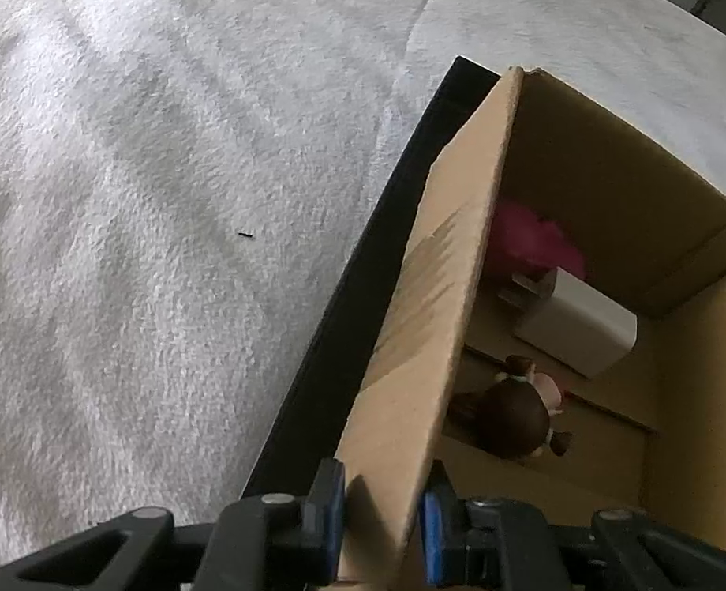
Estimate how far from the lens the spot at (203, 168) is.
26.5 cm.

Estimate how far from the lens the spot at (444, 502) is.
10.6 cm.

Estimate how far from the lens the spot at (349, 233) is.
26.9 cm.

